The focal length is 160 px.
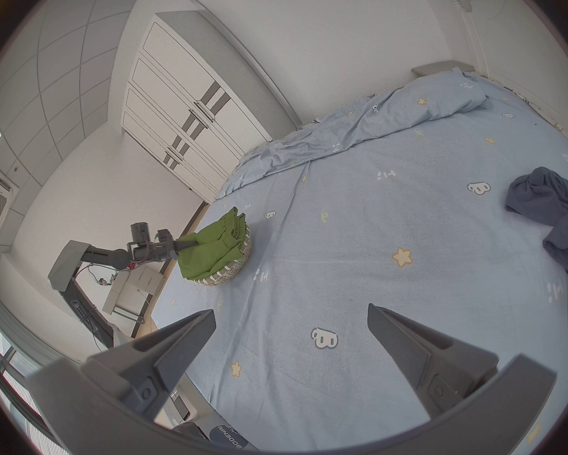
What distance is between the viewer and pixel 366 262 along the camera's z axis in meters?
0.29

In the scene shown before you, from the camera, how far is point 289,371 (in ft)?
0.79

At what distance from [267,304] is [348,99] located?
167.0 centimetres

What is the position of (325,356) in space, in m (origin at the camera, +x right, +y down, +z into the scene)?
(0.069, 0.216, 0.229)

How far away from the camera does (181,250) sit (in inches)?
18.72

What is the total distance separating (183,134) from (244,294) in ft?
5.81

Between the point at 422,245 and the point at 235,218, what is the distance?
48.9cm

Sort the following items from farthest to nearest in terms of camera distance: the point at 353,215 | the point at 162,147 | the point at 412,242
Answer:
the point at 162,147
the point at 353,215
the point at 412,242

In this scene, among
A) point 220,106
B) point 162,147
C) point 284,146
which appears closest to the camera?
point 284,146

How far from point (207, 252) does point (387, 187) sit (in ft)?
1.68

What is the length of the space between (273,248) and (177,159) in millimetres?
2039

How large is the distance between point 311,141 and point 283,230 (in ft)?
1.44

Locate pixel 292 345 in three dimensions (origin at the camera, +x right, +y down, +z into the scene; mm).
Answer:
(15, 224, 274)

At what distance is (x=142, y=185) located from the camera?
2.37 metres

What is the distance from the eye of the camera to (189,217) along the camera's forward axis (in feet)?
10.09

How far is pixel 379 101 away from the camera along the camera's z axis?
510 mm

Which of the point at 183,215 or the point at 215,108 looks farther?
the point at 183,215

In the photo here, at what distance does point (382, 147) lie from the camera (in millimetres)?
456

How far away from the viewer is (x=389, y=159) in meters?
0.41

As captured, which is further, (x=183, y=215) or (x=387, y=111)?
(x=183, y=215)

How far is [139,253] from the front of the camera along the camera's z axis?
0.38 meters

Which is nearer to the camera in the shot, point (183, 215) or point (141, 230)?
point (141, 230)

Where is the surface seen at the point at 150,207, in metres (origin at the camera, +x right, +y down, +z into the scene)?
(-2.401, -0.364, 2.468)
